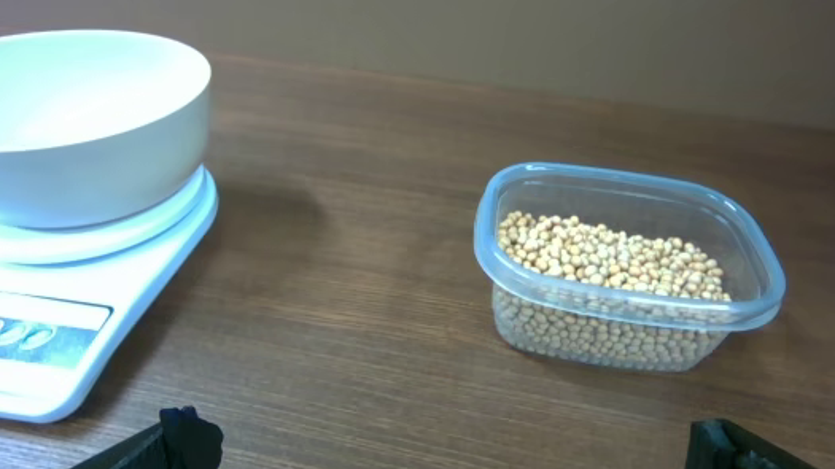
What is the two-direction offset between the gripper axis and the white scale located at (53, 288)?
8.7 in left, 2.5 in down.
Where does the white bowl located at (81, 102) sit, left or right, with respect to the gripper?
Left.
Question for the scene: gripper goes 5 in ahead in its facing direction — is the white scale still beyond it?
Yep.
